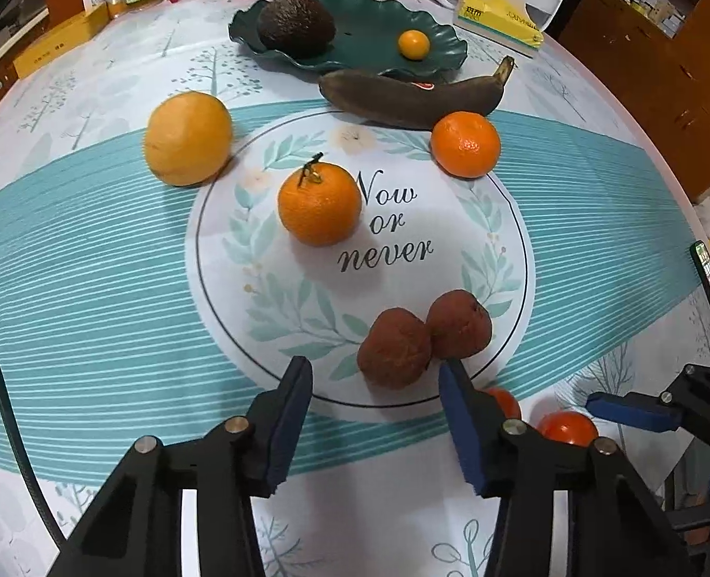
Tell me the distance between the surface at column 624, row 435 and the surface at column 322, row 214. In centimetres, please. Answer in JSON.
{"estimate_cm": 23.3}

The surface at column 322, row 214: more than 20 centimetres from the lens or not? Answer in JSON.
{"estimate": false}

What's the z-distance of the surface at column 239, row 339 from the camera? In centimetres, please. Answer in JSON.
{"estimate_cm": 13.4}

